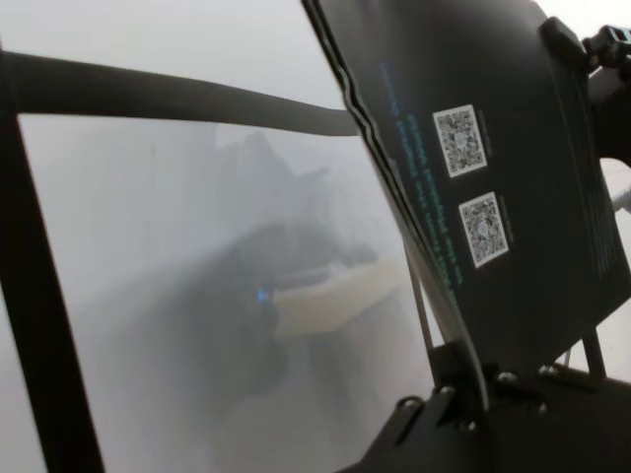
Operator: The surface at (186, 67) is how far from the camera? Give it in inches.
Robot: roughly 8.2 inches
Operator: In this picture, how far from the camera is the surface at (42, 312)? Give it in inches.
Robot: roughly 5.8 inches
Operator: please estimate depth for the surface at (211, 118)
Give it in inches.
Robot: roughly 8.8 inches
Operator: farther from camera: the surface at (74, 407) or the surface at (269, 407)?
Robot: the surface at (269, 407)
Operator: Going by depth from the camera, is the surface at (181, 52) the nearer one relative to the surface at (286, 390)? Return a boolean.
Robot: true
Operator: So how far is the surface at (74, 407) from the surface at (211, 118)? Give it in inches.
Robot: roughly 4.6 inches
